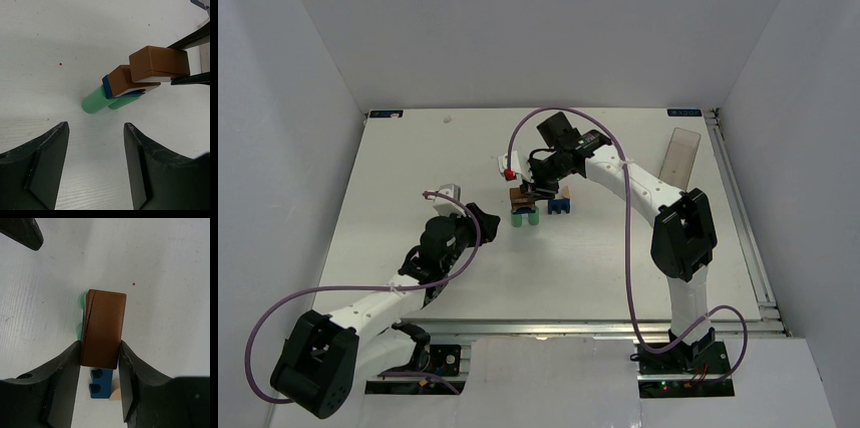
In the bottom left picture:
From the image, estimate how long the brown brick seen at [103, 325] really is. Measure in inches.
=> 2.3 in
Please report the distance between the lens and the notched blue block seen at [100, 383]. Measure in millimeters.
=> 263 mm
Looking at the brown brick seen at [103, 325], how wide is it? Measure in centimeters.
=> 2.9 cm
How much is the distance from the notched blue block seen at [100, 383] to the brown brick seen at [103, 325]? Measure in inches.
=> 6.3 in
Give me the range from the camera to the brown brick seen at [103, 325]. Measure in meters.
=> 0.130 m
